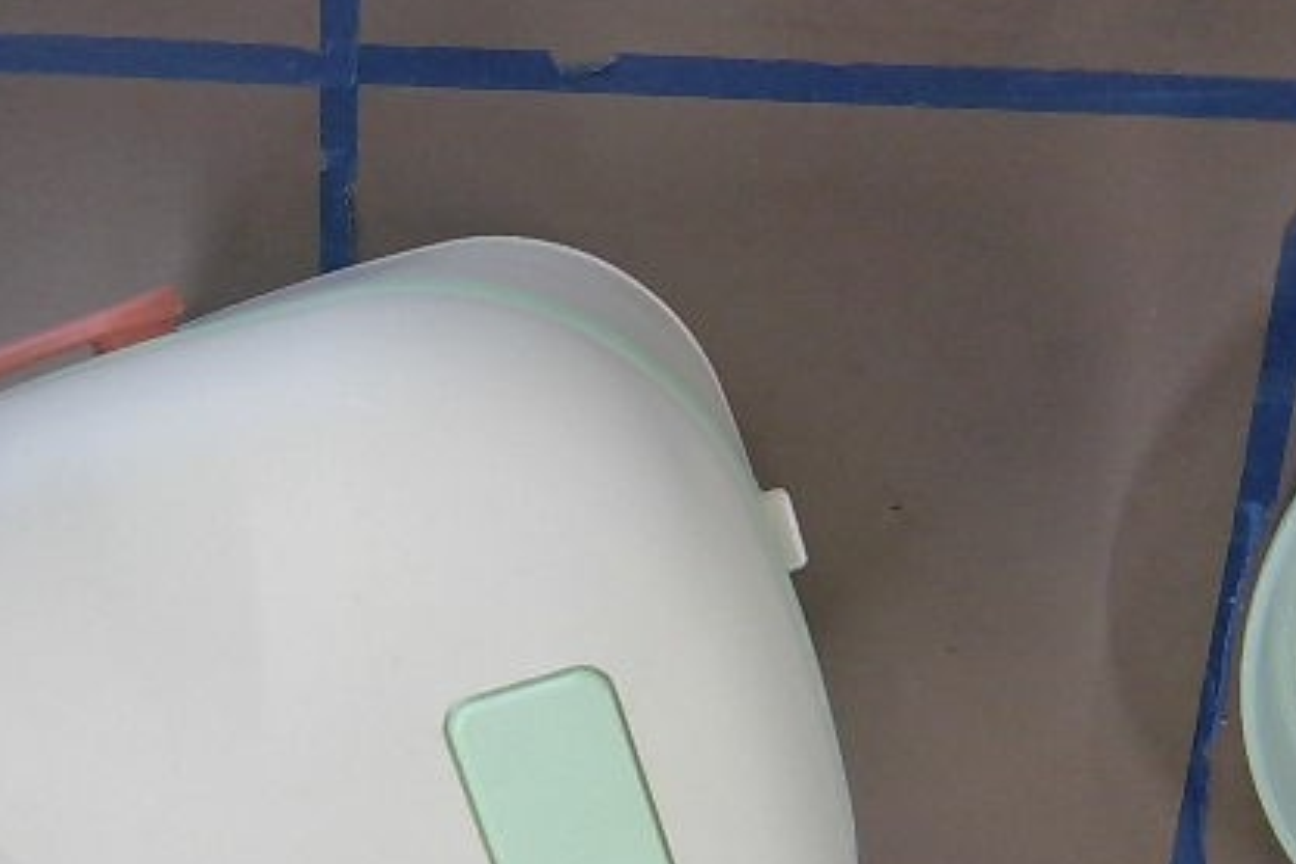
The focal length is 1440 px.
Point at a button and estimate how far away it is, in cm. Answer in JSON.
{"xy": [582, 818], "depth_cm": 21.3}
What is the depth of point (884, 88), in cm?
35.9
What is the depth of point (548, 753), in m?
0.211
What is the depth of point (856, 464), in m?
0.384
